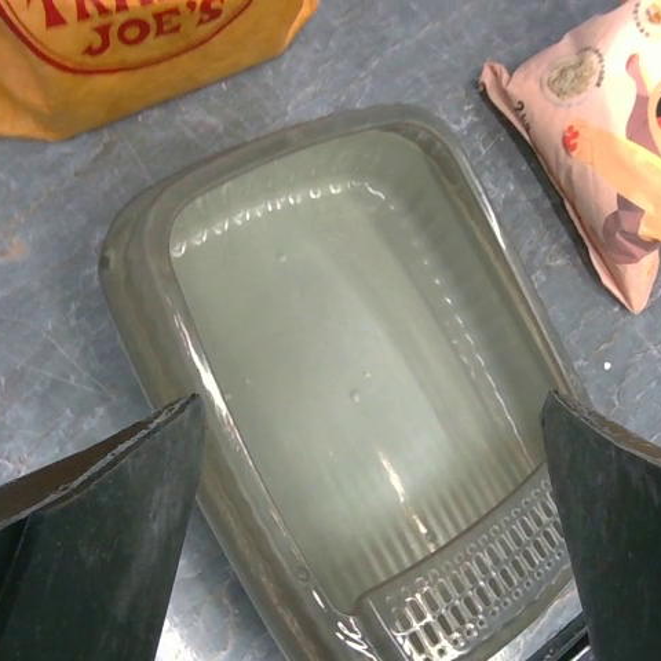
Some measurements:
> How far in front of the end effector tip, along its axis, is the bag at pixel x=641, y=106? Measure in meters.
About 0.349 metres
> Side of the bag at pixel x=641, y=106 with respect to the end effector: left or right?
Right
